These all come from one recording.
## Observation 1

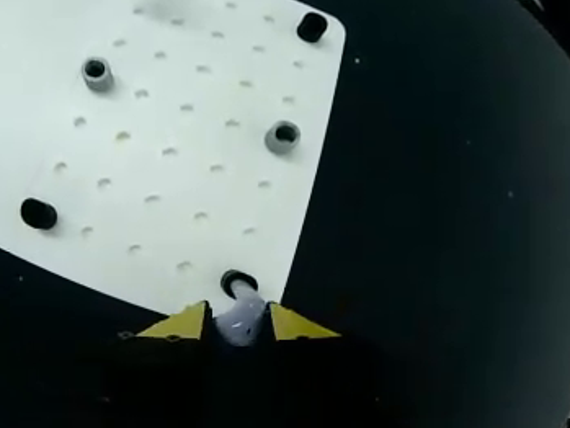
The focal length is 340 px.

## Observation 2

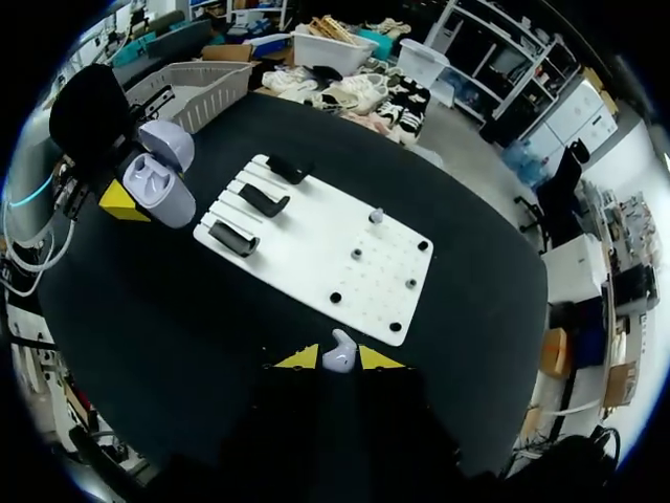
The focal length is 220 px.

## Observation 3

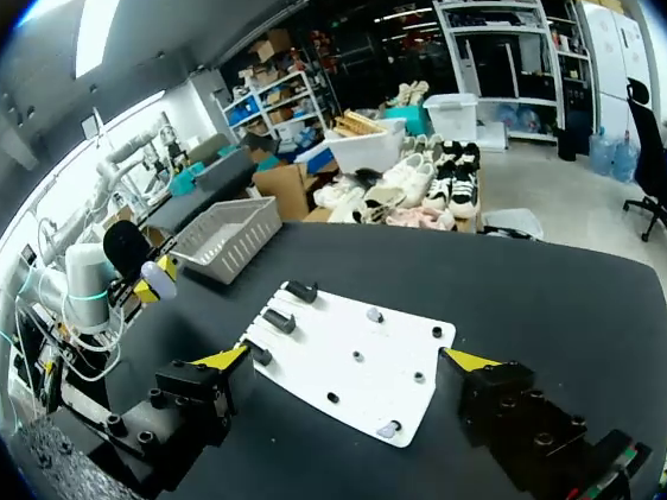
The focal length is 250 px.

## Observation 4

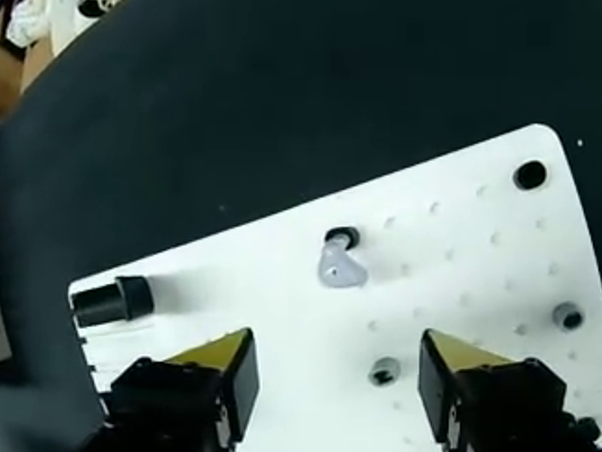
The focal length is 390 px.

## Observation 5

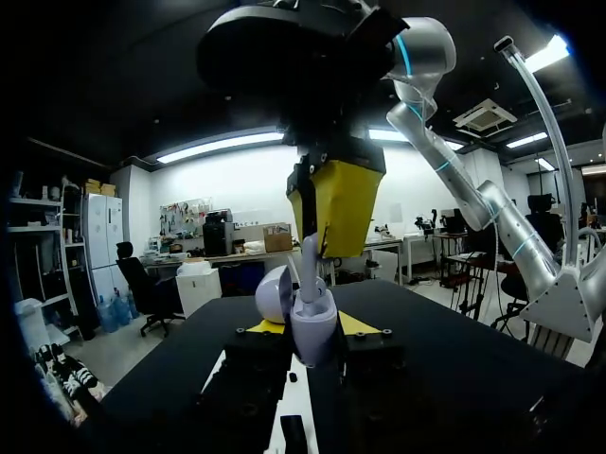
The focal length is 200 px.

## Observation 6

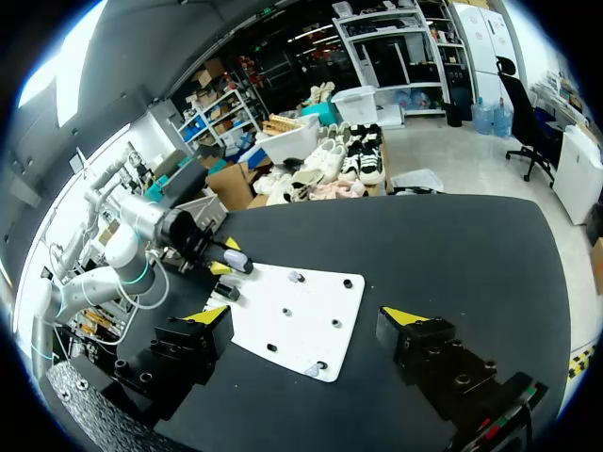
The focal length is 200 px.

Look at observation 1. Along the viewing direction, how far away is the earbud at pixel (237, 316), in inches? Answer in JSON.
{"estimate_in": 3.5}
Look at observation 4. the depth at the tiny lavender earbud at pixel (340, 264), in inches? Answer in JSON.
{"estimate_in": 5.2}
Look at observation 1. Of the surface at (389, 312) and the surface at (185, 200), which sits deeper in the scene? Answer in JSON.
{"estimate": "surface at (389, 312)"}
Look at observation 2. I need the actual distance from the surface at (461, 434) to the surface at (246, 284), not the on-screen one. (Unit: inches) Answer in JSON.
{"estimate_in": 15.3}
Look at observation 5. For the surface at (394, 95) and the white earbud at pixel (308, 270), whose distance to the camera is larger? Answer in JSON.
{"estimate": "surface at (394, 95)"}
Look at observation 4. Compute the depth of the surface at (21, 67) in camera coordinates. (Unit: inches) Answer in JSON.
{"estimate_in": 28.5}
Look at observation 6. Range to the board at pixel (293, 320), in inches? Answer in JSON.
{"estimate_in": 10.8}
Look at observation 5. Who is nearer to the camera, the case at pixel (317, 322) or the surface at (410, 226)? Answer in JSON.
{"estimate": "case at pixel (317, 322)"}
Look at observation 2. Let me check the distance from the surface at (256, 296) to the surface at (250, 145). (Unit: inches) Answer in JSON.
{"estimate_in": 9.8}
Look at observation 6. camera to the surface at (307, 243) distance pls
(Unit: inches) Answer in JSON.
{"estimate_in": 15.0}
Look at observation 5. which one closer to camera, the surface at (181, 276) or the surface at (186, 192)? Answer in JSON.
{"estimate": "surface at (181, 276)"}
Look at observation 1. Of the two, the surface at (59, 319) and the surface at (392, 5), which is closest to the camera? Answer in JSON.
{"estimate": "surface at (59, 319)"}
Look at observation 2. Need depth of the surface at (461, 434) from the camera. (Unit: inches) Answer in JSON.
{"estimate_in": 9.0}
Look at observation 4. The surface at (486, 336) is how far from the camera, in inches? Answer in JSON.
{"estimate_in": 5.7}
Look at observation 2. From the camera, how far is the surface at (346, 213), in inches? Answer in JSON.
{"estimate_in": 11.4}
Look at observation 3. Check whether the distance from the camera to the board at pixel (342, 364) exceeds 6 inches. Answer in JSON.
{"estimate": true}
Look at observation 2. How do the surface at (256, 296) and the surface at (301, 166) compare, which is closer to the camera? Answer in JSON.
{"estimate": "surface at (256, 296)"}
